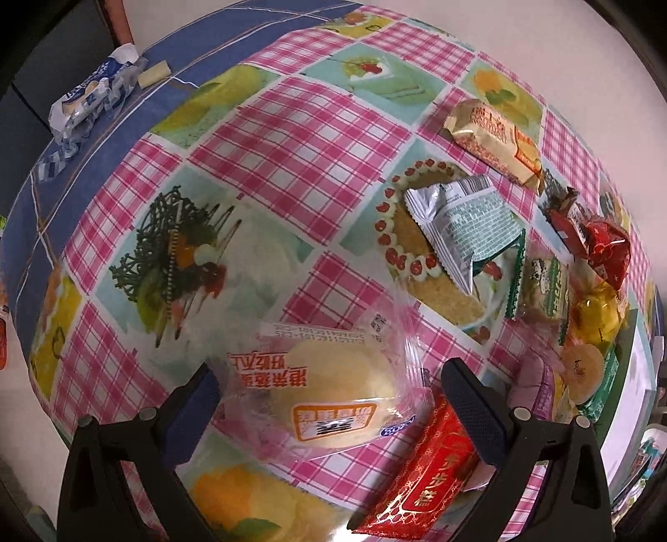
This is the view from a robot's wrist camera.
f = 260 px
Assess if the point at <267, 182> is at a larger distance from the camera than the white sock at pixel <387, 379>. Not in view
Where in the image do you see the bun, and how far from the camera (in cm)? <334, 396>, 8.5 centimetres
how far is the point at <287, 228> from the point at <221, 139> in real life About 9.2 centimetres
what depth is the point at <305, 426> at About 8.6 centimetres
